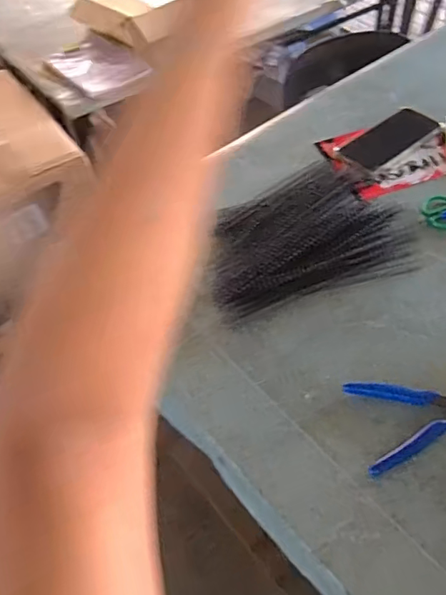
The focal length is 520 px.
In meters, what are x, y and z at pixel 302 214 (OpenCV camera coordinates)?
(0.103, -0.107, 0.651)

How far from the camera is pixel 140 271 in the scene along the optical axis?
9.64 inches

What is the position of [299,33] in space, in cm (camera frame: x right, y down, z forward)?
(29.1, -100.4, 184.2)

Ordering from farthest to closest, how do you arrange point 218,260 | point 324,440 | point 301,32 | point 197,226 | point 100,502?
point 301,32
point 218,260
point 324,440
point 197,226
point 100,502

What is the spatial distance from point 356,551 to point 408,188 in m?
0.442

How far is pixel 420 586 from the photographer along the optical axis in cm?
42.5

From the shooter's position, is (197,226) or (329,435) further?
(329,435)

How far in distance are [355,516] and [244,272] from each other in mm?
282

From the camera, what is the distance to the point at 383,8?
93.37 inches

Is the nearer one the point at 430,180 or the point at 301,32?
the point at 430,180

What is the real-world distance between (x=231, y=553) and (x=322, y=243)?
552mm

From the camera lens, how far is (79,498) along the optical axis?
221 millimetres

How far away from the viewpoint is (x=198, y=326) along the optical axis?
58.6cm

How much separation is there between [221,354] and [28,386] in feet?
1.139

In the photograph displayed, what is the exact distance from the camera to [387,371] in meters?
0.532

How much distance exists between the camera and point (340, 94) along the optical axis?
0.847 metres

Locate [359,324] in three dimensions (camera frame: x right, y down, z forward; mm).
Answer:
(152, 29, 568)

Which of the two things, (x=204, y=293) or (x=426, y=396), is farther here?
(x=204, y=293)

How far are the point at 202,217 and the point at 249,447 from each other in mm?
306

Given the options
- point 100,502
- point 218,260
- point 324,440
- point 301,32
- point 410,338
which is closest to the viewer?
point 100,502

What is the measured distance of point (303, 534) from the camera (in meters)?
0.453

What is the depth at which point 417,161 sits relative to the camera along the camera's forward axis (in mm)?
714

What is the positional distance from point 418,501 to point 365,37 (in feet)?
3.133
